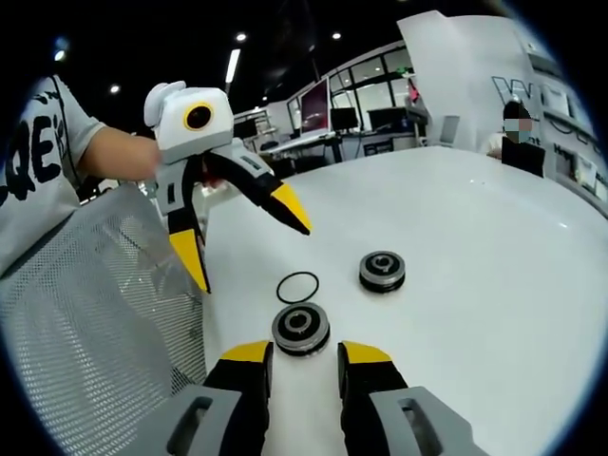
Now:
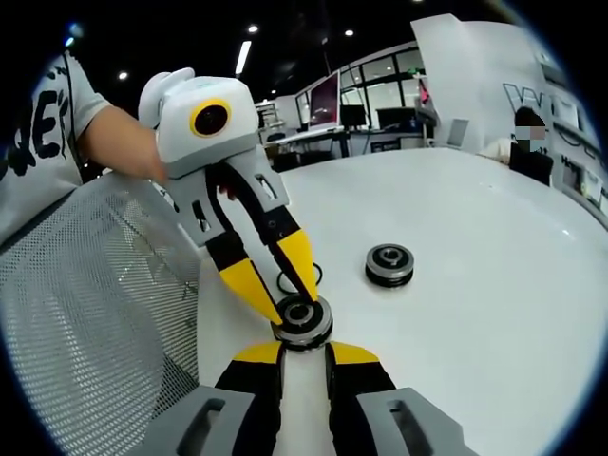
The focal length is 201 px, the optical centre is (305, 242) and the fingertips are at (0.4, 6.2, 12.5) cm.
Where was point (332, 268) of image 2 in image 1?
[328, 276]
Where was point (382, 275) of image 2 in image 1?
[375, 282]
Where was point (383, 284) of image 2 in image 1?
[376, 290]
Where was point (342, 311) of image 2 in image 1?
[338, 317]
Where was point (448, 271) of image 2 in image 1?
[440, 273]
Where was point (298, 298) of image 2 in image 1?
[297, 307]
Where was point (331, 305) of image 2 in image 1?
[327, 313]
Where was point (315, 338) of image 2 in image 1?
[314, 344]
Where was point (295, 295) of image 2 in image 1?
[295, 305]
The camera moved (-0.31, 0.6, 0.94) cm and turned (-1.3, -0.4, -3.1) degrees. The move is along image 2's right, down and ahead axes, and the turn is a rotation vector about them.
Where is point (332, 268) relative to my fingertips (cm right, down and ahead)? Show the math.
Same point in image 1: (328, 276)
Lens distortion: small
Without the rotation = (328, 276) rotated by (1.3, 0.4, 3.1) degrees = (328, 273)
Shift in y = 273 - 268 = 5 px, too small to triangulate
Depth by eye: about 18.9 cm
Right of the camera = (x - centre x) * depth / focal length = (332 - 305) * 18.9 / 201 = 2.5 cm
Down from the camera = (y - centre y) * depth / focal length = (268 - 242) * 18.9 / 201 = 2.4 cm
Offset = (right, down, depth) - fingertips = (2.5, 2.4, 18.9) - (0.4, 6.2, 12.5) = (2.1, -3.8, 6.4) cm
Would the fingertips close on that exact spot? no
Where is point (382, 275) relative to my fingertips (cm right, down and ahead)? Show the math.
Same point in image 1: (375, 282)
Lens distortion: small
Without the rotation = (375, 282) rotated by (1.3, 0.4, 3.1) degrees = (374, 281)
Shift in x = 374 - 382 = -8 px, too small to triangulate
Depth by eye: about 14.9 cm
Right of the camera: about 6.1 cm
Down from the camera: about 2.6 cm
Offset = (right, down, depth) - fingertips = (6.1, 2.6, 14.9) - (0.4, 6.2, 12.5) = (5.7, -3.6, 2.4) cm
Would the fingertips close on that exact spot? no
